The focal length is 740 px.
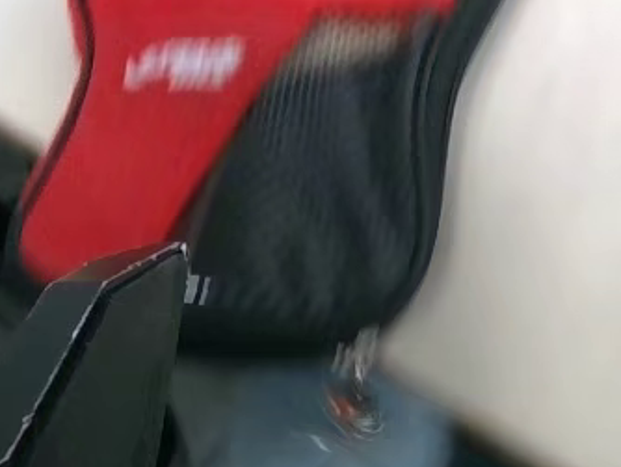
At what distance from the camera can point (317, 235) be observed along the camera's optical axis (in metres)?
0.21

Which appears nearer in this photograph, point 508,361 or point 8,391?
point 8,391

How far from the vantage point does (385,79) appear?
0.23 m

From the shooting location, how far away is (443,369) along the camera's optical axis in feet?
0.68

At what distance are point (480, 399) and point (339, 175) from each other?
75 millimetres

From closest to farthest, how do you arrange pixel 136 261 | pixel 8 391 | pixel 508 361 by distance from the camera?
1. pixel 8 391
2. pixel 136 261
3. pixel 508 361

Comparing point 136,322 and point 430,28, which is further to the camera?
point 430,28

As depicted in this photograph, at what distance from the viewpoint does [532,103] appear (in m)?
0.24

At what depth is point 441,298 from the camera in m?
0.22

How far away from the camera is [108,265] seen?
9.0 centimetres

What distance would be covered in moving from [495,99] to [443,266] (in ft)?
0.21

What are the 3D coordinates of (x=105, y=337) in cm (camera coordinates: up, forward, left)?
(-1.0, 7.5, 2.1)

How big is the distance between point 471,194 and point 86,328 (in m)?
0.17

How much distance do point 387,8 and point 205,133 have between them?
0.245 feet

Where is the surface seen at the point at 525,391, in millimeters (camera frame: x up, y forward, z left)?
(-43, 198, -58)

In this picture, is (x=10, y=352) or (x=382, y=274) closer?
(x=10, y=352)

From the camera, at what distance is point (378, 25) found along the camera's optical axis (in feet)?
0.79

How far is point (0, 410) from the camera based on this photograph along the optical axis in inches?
2.52

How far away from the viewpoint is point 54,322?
0.242 ft

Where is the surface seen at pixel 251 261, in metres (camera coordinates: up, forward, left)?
(-0.008, 0.212, 0.017)

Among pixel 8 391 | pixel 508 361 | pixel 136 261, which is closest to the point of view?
pixel 8 391

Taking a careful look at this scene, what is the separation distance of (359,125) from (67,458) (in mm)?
171

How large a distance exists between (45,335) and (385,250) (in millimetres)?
142
